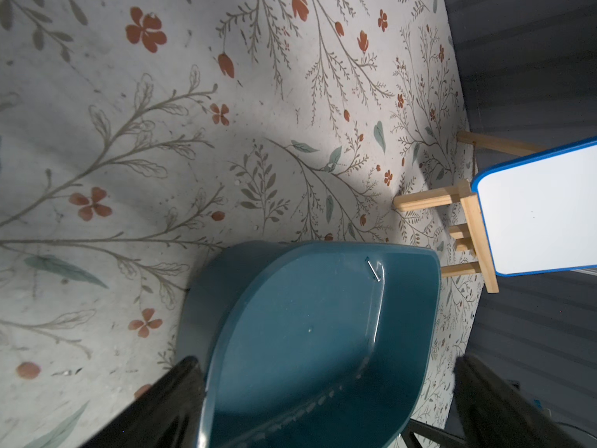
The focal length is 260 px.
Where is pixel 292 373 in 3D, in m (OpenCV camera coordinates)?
(-0.004, 0.118, 0.223)

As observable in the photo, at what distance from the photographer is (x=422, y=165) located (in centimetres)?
33.9

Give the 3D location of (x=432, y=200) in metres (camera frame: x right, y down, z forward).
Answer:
(0.150, -0.024, 0.277)

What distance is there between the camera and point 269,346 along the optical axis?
20.4cm

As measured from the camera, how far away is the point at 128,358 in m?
0.146

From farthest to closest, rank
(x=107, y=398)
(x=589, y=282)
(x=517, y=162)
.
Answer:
1. (x=589, y=282)
2. (x=517, y=162)
3. (x=107, y=398)

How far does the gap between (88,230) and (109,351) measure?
0.057m

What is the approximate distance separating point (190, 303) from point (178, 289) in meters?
0.012

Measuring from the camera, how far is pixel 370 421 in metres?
0.242

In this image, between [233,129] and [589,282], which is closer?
[233,129]

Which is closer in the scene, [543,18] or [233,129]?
[233,129]

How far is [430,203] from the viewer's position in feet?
0.920

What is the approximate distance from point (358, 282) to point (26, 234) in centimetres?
23.5

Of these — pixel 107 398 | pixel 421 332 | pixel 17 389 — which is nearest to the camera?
pixel 17 389

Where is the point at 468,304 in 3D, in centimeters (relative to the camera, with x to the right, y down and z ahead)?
(41.8, 18.5, 60.1)

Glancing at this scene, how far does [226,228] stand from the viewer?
0.560 ft

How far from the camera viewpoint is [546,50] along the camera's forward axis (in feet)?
1.085

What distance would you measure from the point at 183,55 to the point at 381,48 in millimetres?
194

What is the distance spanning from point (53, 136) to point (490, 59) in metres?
0.523

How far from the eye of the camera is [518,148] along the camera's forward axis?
1.082ft

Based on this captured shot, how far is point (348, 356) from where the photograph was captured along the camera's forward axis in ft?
0.907

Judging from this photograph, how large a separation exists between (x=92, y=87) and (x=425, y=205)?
28.5 centimetres
